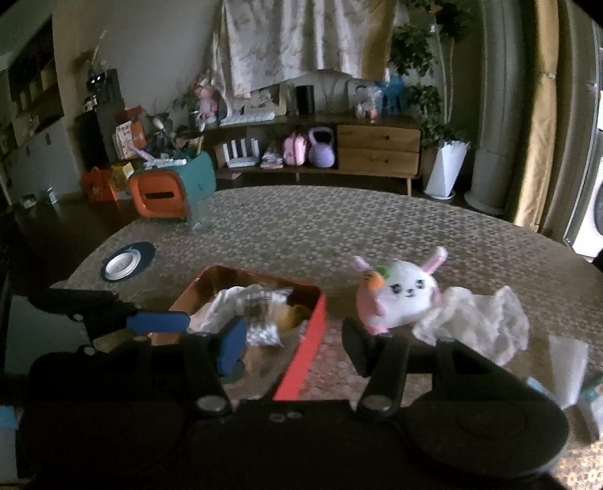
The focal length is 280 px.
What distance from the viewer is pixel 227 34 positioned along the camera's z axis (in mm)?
1417

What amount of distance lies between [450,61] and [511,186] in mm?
824

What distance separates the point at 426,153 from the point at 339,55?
0.794 m

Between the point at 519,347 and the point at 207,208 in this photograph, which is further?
the point at 207,208

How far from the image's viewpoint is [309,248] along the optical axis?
52.2cm

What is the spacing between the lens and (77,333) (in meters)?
0.122

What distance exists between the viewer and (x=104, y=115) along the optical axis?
73.05 inches

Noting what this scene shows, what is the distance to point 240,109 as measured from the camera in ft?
5.933

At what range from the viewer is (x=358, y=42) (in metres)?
1.319

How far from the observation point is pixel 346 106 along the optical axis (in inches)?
66.27

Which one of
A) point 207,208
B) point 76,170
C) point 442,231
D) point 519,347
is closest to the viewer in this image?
point 519,347

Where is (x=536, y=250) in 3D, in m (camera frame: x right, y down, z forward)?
(0.525, -0.016, 0.447)

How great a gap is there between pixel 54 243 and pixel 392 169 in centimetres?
269.2

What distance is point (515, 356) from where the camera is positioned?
282 mm

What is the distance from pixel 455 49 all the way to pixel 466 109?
39.0cm

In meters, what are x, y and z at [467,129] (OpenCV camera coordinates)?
(1.069, -0.801, 1.381)

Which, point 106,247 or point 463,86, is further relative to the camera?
point 463,86

